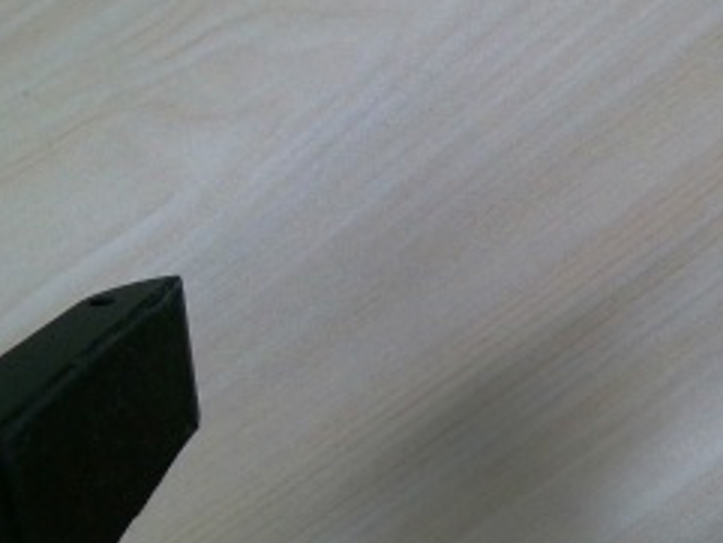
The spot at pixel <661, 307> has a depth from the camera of 143 mm.
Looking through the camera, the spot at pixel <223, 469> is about 158 mm away.
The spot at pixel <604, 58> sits 154 mm from the camera.
